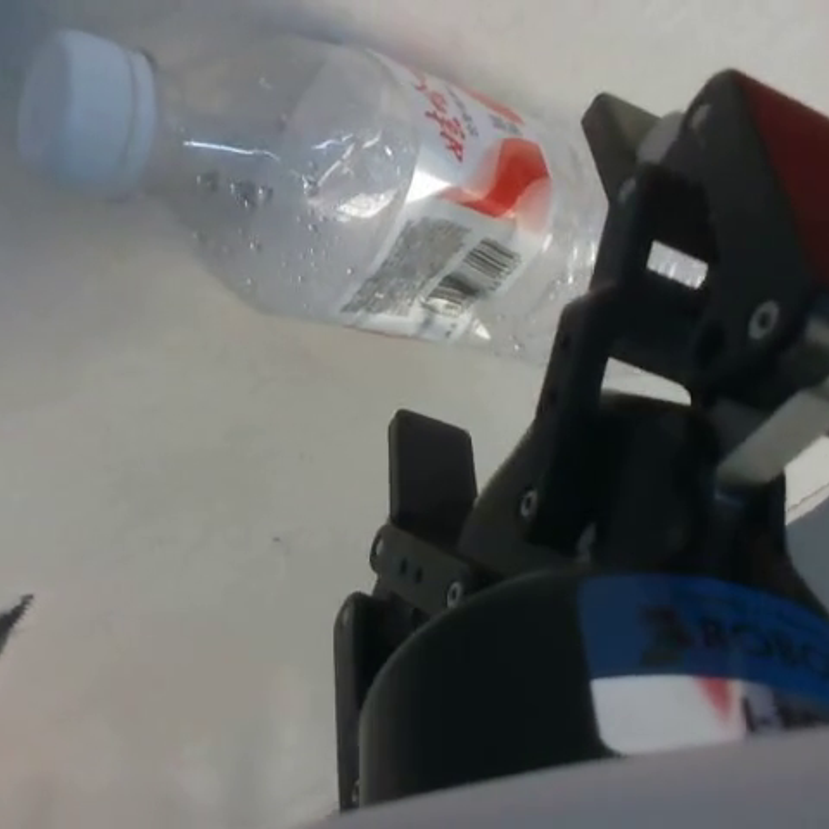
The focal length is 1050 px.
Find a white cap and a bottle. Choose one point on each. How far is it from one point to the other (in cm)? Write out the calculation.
White cap: pixel (88, 95), depth: about 21.3 cm
Bottle: pixel (358, 190), depth: about 23.8 cm
Difference in the image plane: about 5.5 cm
Depth difference = 23.8 - 21.3 = 2.5 cm
Distance = sqrt(difference in the image plane^2 + depth difference^2) = sqrt(5.5^2 + 2.5^2) = 6.0 cm
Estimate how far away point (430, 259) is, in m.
0.27
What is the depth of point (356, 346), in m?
0.37
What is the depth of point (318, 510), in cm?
44.7
